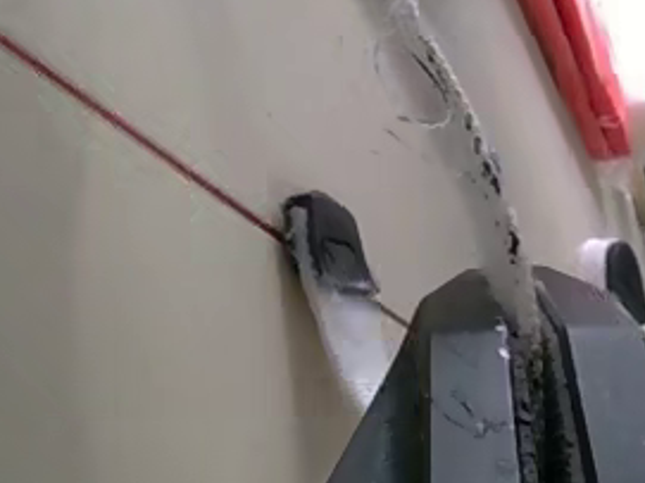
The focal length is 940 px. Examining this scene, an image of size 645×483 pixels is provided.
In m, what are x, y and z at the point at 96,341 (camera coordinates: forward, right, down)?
(0.114, -0.026, 0.012)

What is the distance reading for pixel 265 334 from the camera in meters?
0.148

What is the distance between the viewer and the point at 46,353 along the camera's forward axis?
0.351ft

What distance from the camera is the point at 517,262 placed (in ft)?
0.274

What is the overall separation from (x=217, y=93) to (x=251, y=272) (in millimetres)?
29

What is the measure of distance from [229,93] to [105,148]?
35mm

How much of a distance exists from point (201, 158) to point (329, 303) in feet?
0.112

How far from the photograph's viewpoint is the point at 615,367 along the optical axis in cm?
7.1

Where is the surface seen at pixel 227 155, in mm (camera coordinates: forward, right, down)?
(150, -15, -14)

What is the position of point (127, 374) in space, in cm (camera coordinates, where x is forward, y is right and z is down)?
(11.7, -2.3, 1.6)

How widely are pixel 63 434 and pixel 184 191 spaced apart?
0.145ft

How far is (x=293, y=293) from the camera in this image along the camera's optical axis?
15.8 centimetres

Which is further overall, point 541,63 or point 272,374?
point 541,63

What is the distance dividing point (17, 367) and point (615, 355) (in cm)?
6.3

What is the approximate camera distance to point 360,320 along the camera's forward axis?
16.8 cm

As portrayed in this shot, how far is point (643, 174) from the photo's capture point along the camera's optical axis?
2.178ft

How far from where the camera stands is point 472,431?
2.65 inches

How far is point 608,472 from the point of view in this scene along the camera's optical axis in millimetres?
63

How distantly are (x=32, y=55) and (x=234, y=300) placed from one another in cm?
4.6
